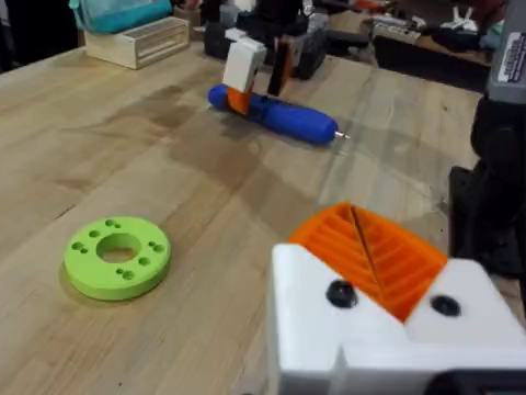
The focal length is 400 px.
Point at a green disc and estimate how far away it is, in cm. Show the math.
Location: (109, 281)
Endpoints: (64, 258), (169, 258)
Size in pixels = 169 − 64 = 105 px
Real size ≈ 8.7 cm
Depth = focal length × real size / size in pixels = 400 × 8.7 / 105 = 33.1 cm
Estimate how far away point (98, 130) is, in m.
0.545
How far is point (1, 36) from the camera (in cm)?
232.8
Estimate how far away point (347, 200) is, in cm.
49.2
